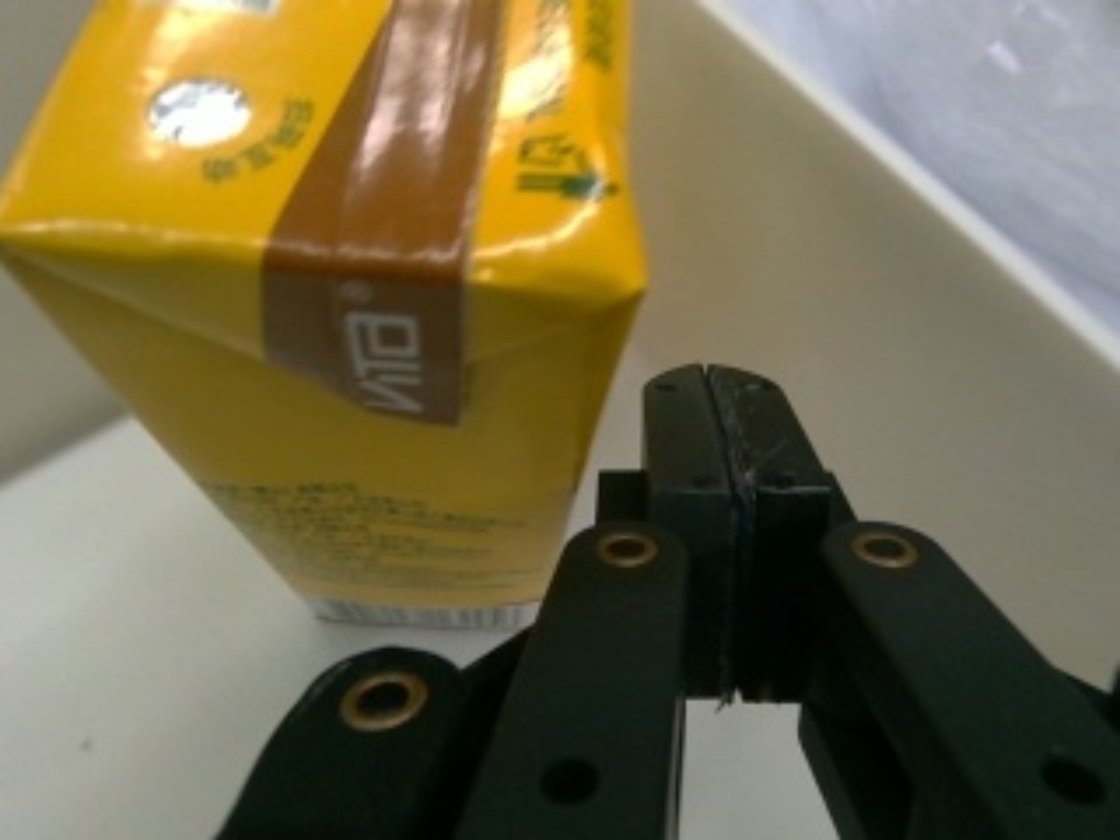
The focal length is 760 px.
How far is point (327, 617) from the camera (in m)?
0.139
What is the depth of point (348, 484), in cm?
8.0
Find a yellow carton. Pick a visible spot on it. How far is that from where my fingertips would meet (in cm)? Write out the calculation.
Where the fingertips would meet: pixel (697, 433), depth ≈ 11.2 cm
Yellow carton: pixel (323, 299), depth ≈ 5.0 cm
Ahead = object depth - fingertip depth = 5.0 - 11.2 = -6.2 cm
Right of the fingertips ≈ -3.0 cm
Down from the fingertips ≈ -1.0 cm
Straight-line distance = sqrt(ahead^2 + right^2 + down^2) = sqrt((-6.2)^2 + (-3.0)^2 + (-1.0)^2) = 7.0 cm
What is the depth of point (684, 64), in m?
0.116
